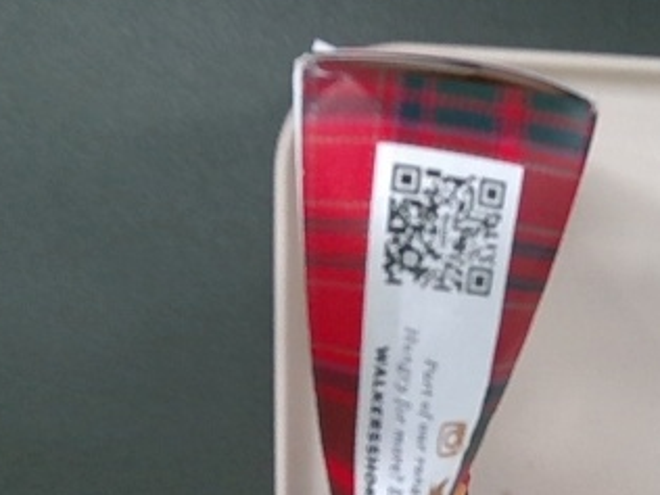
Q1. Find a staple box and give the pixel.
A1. staple box not visible

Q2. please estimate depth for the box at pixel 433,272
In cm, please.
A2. 10.2

